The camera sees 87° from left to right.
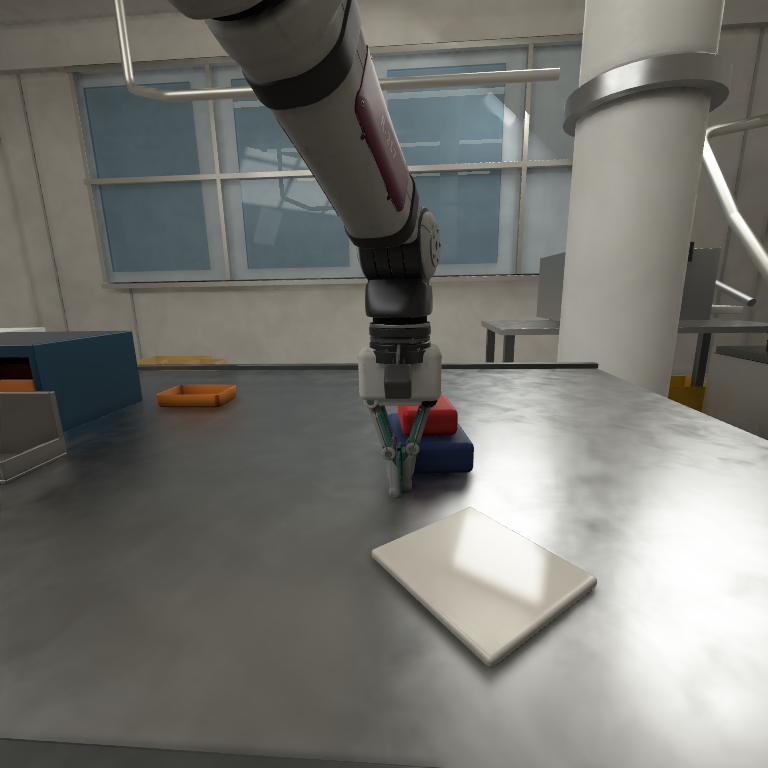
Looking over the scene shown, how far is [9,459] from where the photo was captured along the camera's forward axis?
489mm

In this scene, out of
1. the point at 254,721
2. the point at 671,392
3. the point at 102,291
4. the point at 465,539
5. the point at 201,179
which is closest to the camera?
the point at 254,721

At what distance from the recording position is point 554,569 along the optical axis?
1.019ft

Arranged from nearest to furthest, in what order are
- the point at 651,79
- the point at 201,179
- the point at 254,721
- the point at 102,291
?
the point at 254,721, the point at 651,79, the point at 201,179, the point at 102,291

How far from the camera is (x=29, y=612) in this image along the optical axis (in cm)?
28.8

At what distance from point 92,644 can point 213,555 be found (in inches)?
3.87

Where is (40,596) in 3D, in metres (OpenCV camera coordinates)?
(-0.259, 0.160, 0.303)

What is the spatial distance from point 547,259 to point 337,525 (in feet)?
10.028

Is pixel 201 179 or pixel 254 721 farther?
pixel 201 179

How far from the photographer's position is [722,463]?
509 mm

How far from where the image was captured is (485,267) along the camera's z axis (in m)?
4.918

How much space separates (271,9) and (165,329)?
603.0 cm

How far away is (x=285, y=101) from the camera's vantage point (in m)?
0.214

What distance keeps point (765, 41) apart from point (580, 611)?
6728mm

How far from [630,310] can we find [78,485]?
1.402 m

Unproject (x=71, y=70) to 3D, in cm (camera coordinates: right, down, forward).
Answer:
(-362.9, -364.1, 468.0)

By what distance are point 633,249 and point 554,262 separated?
68.41 inches

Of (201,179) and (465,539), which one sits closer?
(465,539)

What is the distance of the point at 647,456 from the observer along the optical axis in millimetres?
534

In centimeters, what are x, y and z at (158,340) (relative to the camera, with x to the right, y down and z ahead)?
(-306.4, -59.1, 547.6)

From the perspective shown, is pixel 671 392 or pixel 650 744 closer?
pixel 650 744

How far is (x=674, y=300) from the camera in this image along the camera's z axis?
1248 mm

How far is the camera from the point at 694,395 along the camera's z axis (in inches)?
127.79
